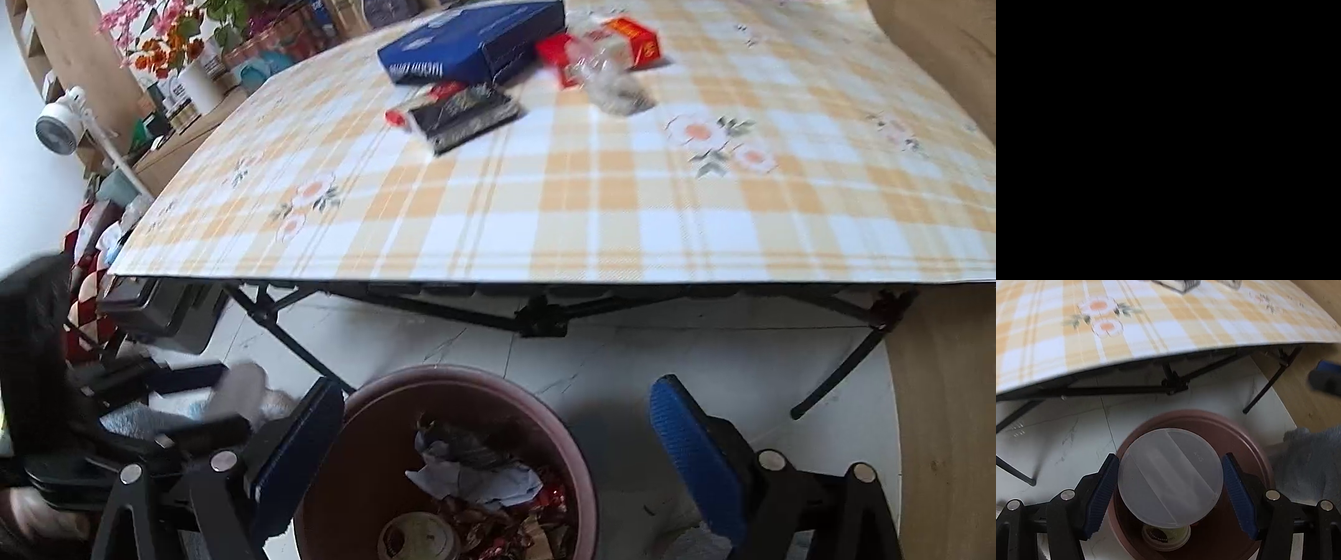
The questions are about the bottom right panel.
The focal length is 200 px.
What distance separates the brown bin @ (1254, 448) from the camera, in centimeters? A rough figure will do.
Looks like 31 cm.
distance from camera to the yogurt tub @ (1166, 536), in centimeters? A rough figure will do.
31 cm or so.
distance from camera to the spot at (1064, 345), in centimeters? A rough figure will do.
Its depth is about 13 cm.
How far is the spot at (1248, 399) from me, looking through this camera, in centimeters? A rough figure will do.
Its depth is about 83 cm.
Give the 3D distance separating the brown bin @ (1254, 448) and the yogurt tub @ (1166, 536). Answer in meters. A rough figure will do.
I'd say 0.22 m.
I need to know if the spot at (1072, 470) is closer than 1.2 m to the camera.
yes
